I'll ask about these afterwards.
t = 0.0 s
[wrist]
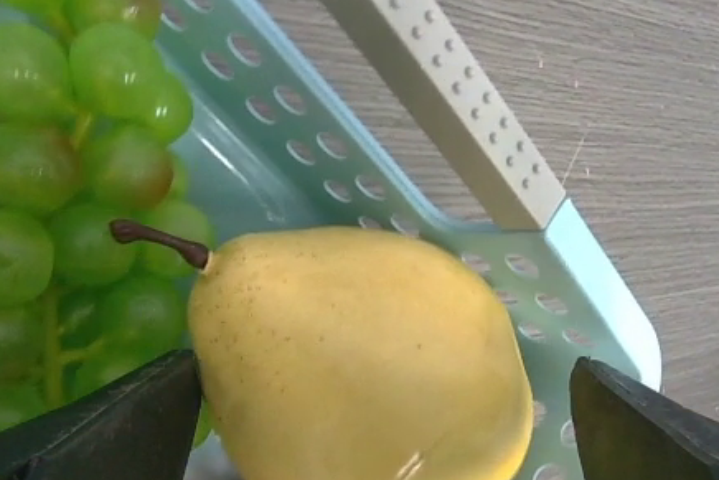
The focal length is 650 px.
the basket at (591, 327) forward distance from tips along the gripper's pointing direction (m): 0.009
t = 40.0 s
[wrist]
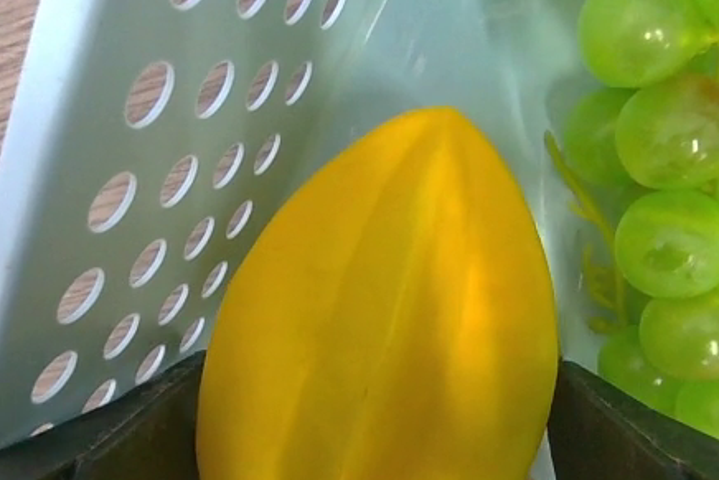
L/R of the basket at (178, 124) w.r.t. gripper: left
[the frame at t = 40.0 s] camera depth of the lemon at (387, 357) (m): 0.096
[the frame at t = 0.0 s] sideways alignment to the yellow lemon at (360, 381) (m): left by 0.004
